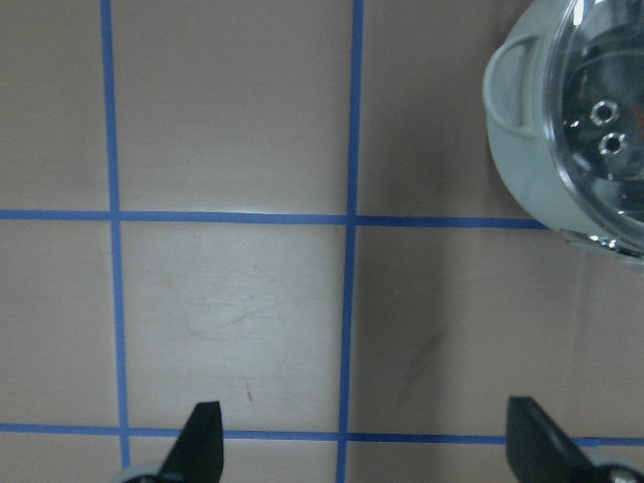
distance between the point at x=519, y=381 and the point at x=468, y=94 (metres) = 0.303
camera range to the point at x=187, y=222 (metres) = 0.472
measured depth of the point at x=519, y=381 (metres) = 0.494
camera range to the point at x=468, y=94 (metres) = 0.447
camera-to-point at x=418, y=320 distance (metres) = 0.485
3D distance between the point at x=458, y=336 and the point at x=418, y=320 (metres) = 0.046
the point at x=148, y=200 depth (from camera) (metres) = 0.468
